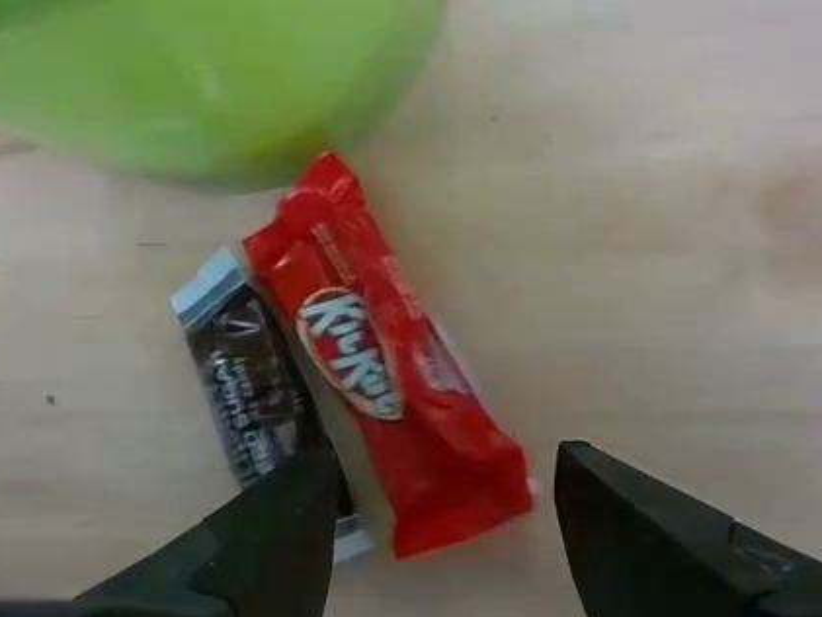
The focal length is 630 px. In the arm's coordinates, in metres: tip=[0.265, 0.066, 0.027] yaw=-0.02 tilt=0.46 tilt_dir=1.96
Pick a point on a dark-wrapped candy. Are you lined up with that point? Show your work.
Dark-wrapped candy: at (248, 391)
Where the gripper would land: (460, 457)
Gap right in the image ≈ -0.051 m
Gap up in the image ≈ 0.014 m
Image right, in the arm's axes = (cos(yaw), sin(yaw)) = (cos(-0.02), sin(-0.02)) = (1.000, -0.020)
Image up, in the arm's axes = (-sin(yaw), cos(yaw)) = (0.020, 1.000)
Move = gap right · image right + gap up · image up = -0.051 · (1.000, -0.020) + 0.014 · (0.020, 1.000) = (-0.051, 0.015) m
New position = tip + move = (0.265, 0.066) + (-0.051, 0.015) = (0.214, 0.081) m
Length of the move = √((-0.051)² + 0.015²) = 0.053 m
Lined up (within 0.02 m)? 0.053 ≥ 0.02, so no
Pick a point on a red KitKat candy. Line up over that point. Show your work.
Red KitKat candy: at (383, 381)
Where the gripper would land: (460, 457)
Gap right in the image ≈ -0.016 m
Gap up in the image ≈ 0.016 m
Image right, in the arm's axes = (cos(yaw), sin(yaw)) = (cos(-0.02), sin(-0.02)) = (1.000, -0.020)
Image up, in the arm's axes = (-sin(yaw), cos(yaw)) = (0.020, 1.000)
Move = gap right · image right + gap up · image up = -0.016 · (1.000, -0.020) + 0.016 · (0.020, 1.000) = (-0.016, 0.016) m
New position = tip + move = (0.265, 0.066) + (-0.016, 0.016) = (0.249, 0.082) m
Length of the move = √((-0.016)² + 0.016²) = 0.023 m
Lined up before moving (within 0.02 m)? 0.023 ≥ 0.02, so no
